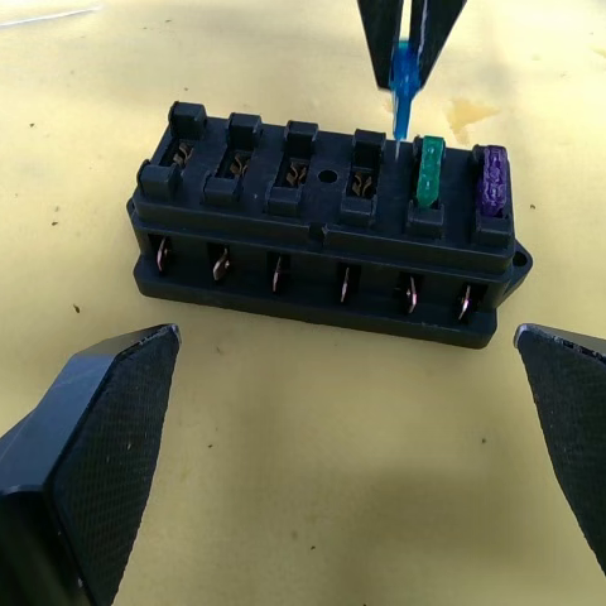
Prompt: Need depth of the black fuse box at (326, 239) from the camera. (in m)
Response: 0.117 metres

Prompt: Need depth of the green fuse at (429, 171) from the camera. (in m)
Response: 0.117 metres

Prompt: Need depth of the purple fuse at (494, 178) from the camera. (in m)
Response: 0.118 metres

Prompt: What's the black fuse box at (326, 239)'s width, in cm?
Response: 5.2 centimetres

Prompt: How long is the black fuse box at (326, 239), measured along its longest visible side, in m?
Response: 0.102 metres

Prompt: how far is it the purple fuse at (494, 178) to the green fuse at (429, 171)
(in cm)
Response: 1.6 centimetres

